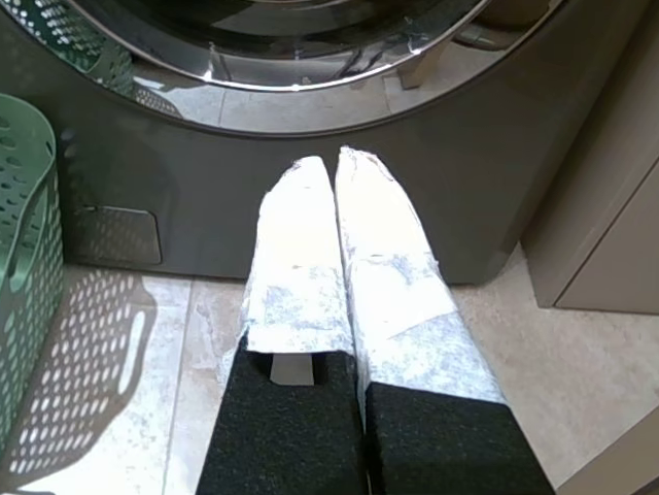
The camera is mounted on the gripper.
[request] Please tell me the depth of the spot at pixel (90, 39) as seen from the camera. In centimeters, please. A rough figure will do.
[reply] 56 centimeters, roughly.
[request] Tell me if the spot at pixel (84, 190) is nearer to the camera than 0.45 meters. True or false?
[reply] false
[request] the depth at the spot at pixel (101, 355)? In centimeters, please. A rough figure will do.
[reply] It's about 81 centimeters away.
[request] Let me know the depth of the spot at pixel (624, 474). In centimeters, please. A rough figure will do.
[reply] I'd estimate 51 centimeters.
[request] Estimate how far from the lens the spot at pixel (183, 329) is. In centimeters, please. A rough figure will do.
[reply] I'd say 85 centimeters.
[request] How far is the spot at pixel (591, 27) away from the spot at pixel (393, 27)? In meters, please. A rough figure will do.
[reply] I'd say 0.17 meters.
